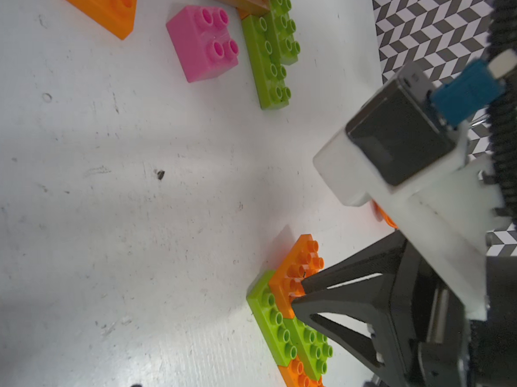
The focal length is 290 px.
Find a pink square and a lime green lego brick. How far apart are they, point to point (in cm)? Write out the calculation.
Pink square: at (205, 48), depth ~ 16.8 cm
Lime green lego brick: at (261, 298), depth ~ 20.6 cm
Gap in the image plane ~ 14.8 cm
Depth gap = 20.6 - 16.8 = 3.8 cm
Distance = sqrt(gap in the image plane**2 + depth gap**2) = sqrt(14.8**2 + 3.8**2) = 15.3 cm
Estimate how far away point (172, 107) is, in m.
0.170
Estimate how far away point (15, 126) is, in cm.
11.0
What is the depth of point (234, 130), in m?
0.213
